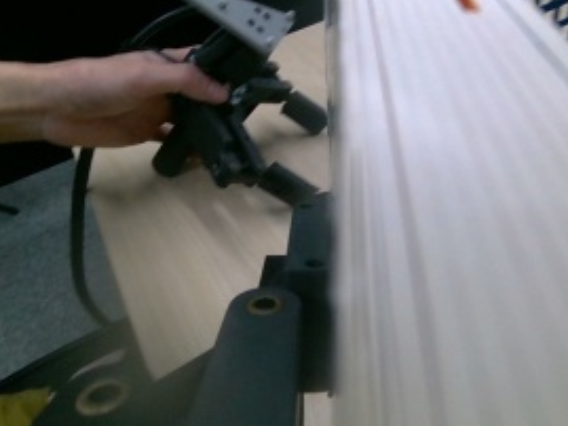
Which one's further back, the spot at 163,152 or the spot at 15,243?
The spot at 15,243
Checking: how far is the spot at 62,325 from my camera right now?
Around 1.334 m
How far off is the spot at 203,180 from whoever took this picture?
Around 0.397 m
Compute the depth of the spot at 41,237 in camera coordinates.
Around 1.642 m
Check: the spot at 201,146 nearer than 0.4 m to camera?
Yes
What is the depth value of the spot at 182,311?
Around 0.301 m
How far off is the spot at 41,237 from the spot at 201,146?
Around 1.531 m
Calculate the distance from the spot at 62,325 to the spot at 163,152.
Around 1.130 m
